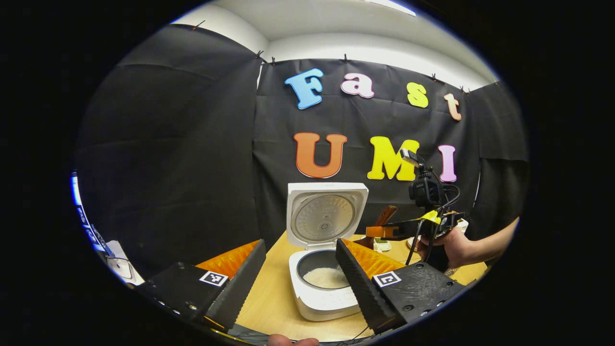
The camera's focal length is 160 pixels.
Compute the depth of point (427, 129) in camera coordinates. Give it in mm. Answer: 712 millimetres
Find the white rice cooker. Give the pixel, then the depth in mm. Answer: (323, 288), 261 millimetres
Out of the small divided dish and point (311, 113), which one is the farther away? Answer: This photo doesn't show any small divided dish.
